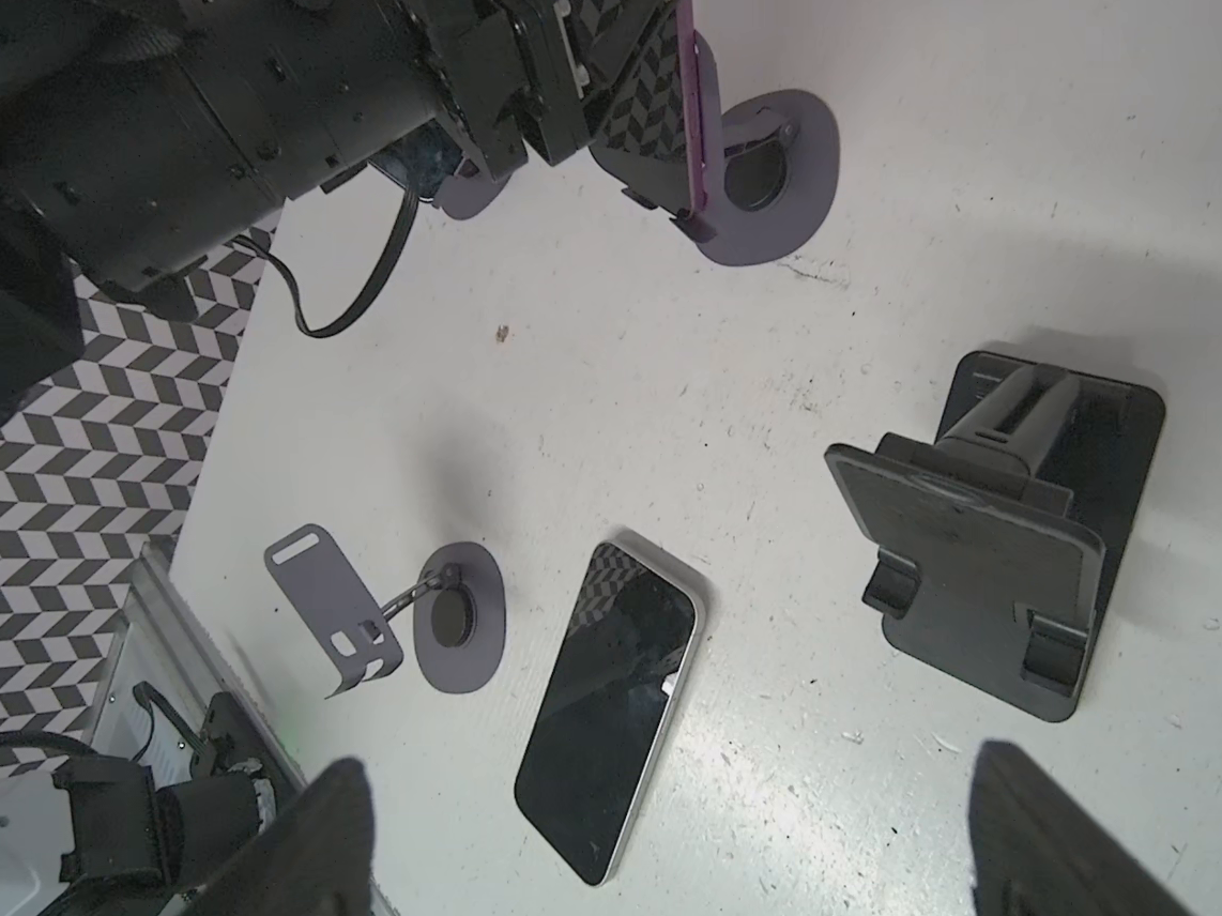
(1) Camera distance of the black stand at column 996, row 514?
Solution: Around 167 mm
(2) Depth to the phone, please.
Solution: Around 349 mm
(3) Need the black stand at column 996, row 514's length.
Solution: Around 110 mm
